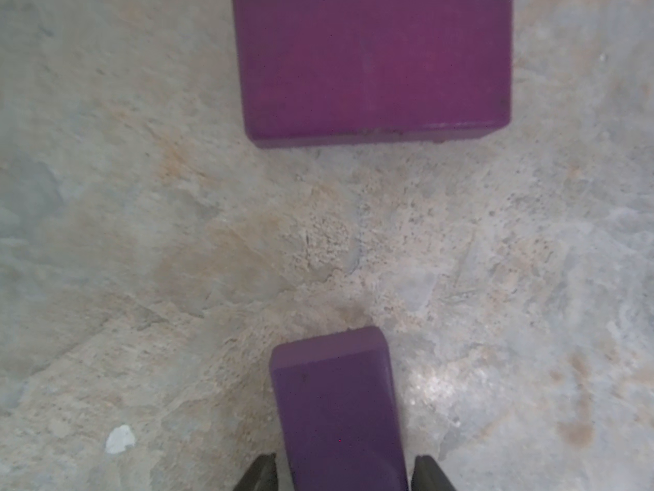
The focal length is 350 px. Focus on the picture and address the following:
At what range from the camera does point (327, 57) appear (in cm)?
7.5

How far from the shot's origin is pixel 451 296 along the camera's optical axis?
3.64 inches

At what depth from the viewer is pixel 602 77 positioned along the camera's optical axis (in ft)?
0.29

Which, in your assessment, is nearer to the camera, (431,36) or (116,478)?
(431,36)

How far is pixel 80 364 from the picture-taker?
0.09m

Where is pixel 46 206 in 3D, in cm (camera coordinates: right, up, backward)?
(-6.7, 0.8, -8.9)

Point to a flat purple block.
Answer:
[373,57]

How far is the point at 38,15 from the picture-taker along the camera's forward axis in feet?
0.28

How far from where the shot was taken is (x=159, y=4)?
85 mm

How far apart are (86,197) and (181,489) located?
0.255 feet

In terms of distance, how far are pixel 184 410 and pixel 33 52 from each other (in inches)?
3.45

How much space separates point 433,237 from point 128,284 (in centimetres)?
7.9

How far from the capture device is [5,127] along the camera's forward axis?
87 millimetres

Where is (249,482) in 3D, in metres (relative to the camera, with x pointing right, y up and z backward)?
(-0.018, -0.052, -0.078)

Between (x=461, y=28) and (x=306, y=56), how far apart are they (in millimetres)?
33

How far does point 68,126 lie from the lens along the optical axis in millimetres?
87
